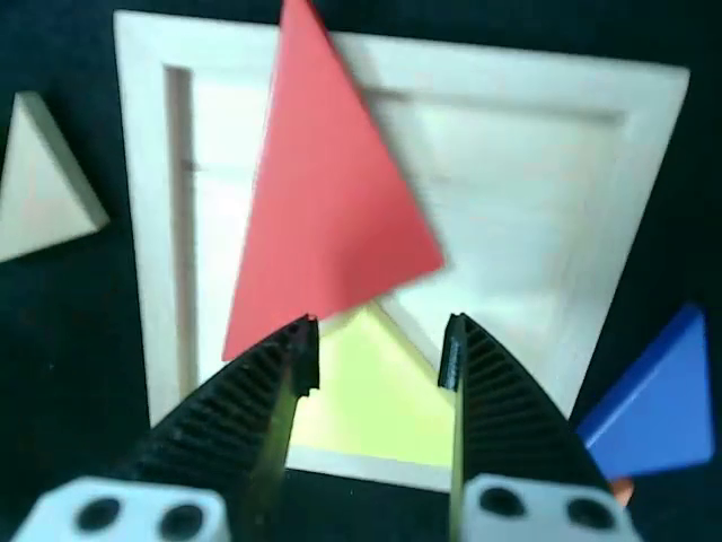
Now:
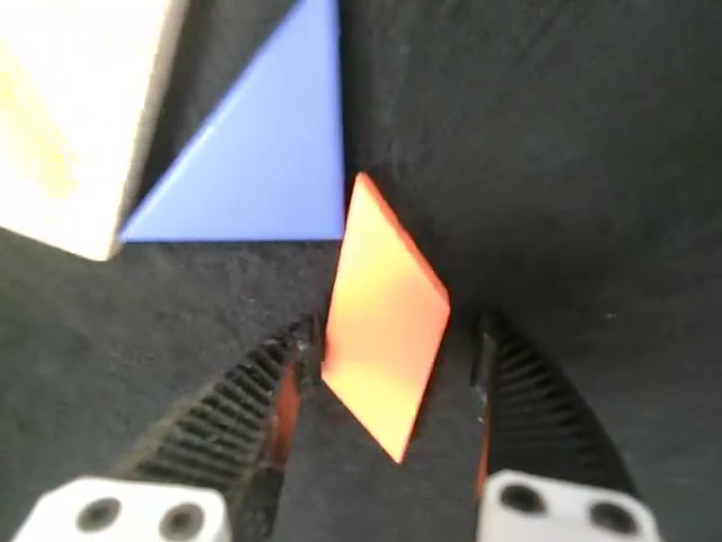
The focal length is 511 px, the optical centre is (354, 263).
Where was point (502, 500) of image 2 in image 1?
on the gripper
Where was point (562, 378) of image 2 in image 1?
on the gripper
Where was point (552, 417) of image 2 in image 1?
on the gripper
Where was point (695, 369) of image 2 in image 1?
out of view
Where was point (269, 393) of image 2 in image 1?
on the gripper
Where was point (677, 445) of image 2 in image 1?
out of view
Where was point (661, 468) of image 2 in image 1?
out of view
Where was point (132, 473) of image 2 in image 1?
on the gripper
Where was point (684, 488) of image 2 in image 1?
out of view
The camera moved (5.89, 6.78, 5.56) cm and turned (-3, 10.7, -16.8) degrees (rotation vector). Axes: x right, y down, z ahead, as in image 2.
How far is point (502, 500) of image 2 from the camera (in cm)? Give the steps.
Same point in image 1: it moves with the camera, so can't triangulate
Estimated depth ~ 7.6 cm
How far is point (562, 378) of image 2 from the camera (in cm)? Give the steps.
Same point in image 1: it moves with the camera, so can't triangulate
Estimated depth ~ 10.0 cm
